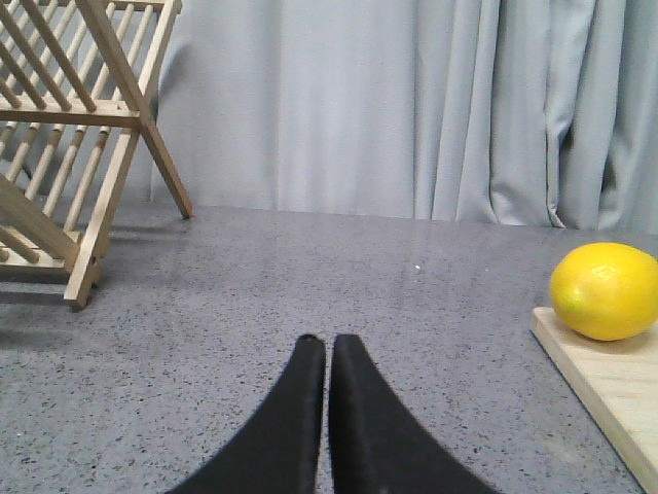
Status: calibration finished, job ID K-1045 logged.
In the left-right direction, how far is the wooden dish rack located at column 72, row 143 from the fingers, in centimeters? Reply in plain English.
The off-center distance of the wooden dish rack located at column 72, row 143 from the gripper centerline is 23.5 centimeters to the left.
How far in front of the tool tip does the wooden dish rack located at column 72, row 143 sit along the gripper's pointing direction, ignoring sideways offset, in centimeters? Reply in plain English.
Measured along the approach axis, the fingertips are short of the wooden dish rack located at column 72, row 143 by 38.1 centimeters.
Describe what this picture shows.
A speckled dark grey surface holds a slatted wooden rack on the left and a rounded yellow object by a pale board on the right, with a light curtain behind and a dark gripper part at the bottom.
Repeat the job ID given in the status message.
The job ID is K-1045.
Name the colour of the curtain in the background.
The curtain is a light grey.
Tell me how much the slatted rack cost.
Can't tell from a photo.
